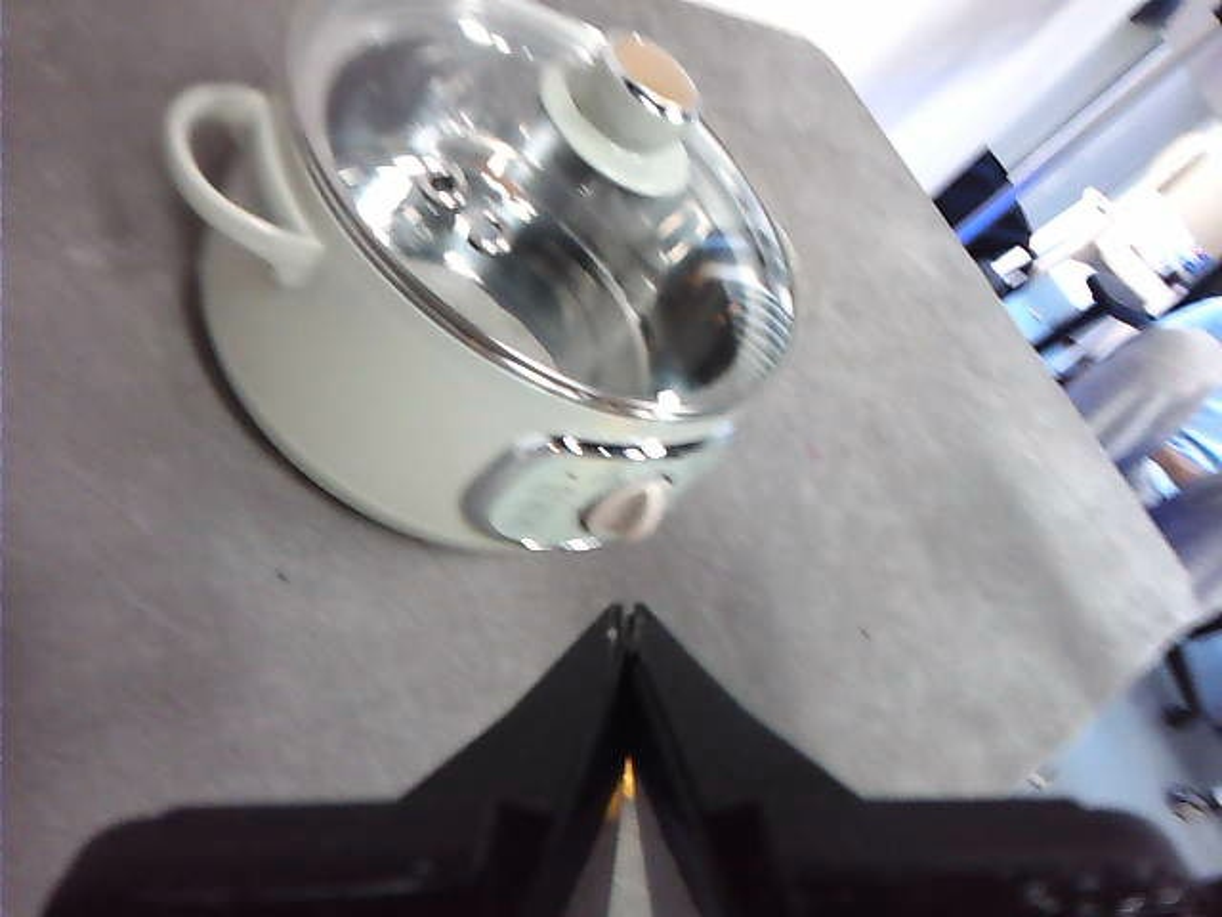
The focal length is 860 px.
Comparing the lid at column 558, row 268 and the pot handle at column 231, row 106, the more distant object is the lid.
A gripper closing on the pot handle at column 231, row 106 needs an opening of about 0.035 metres.
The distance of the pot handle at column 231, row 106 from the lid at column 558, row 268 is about 0.201 metres.
